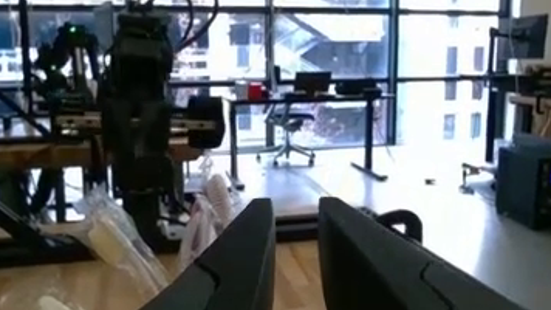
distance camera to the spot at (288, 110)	452.5 cm.
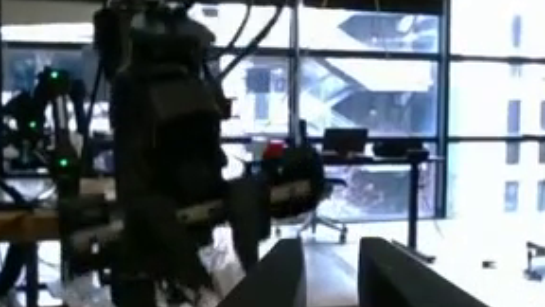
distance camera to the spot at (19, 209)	169.4 cm.
